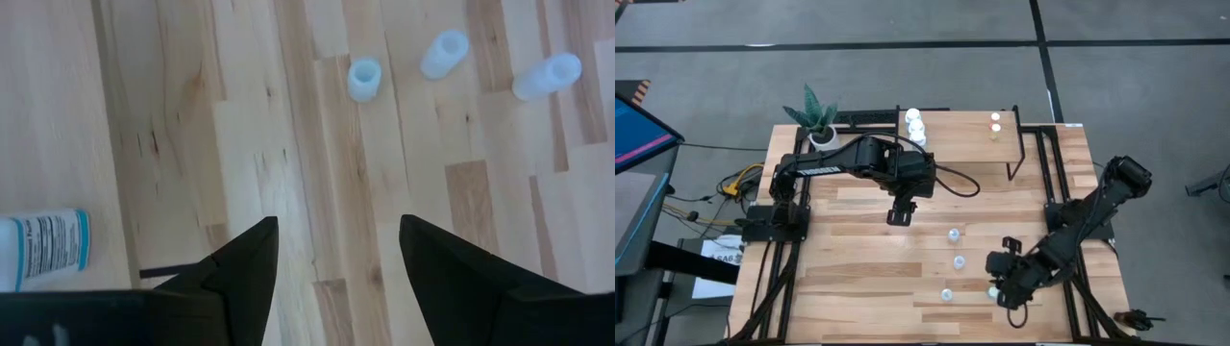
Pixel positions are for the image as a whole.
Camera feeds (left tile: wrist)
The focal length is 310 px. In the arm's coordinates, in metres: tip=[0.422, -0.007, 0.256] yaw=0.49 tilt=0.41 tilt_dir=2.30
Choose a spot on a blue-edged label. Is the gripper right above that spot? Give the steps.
Blue-edged label: pixel (43, 251)
Spot straight below the gripper: (343, 202)
Gap right in the picture ~ -0.194 m
Gap up in the picture ~ -0.024 m
Picture right, in the arm's axes = (cos(yaw), sin(yaw)) = (cos(0.49), sin(0.49)) = (0.882, 0.471)
Picture up, in the arm's axes = (-sin(yaw), cos(yaw)) = (-0.471, 0.882)
Move = gap right * picture right + gap up * picture up = -0.194 * (0.882, 0.471) + (-0.024) * (-0.471, 0.882) = (-0.160, -0.113) m
New position = tip + move = (0.422, -0.007) + (-0.160, -0.113) = (0.262, -0.120) m
Distance to move = sqrt((-0.160)**2 + (-0.113)**2) = 0.196 m
Lined up (within 0.02 m)? 0.196 >= 0.02, so no
